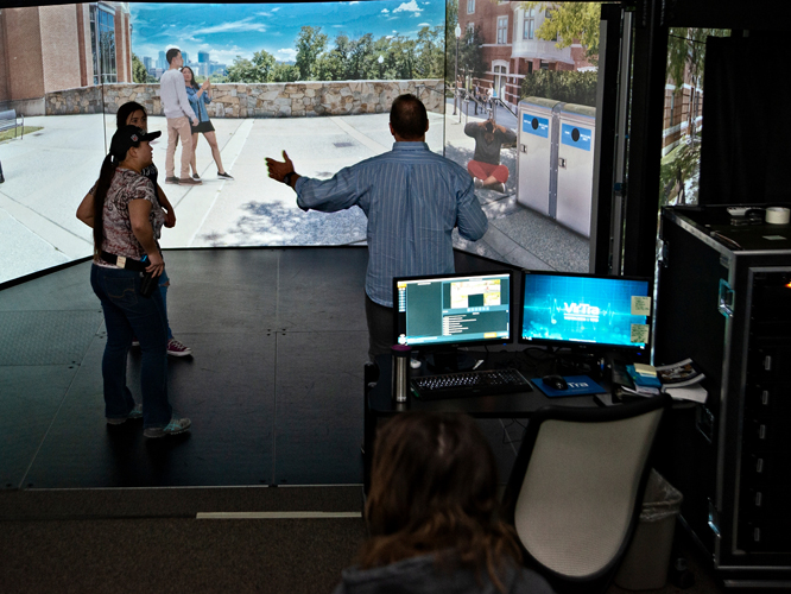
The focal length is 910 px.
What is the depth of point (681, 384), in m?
3.217
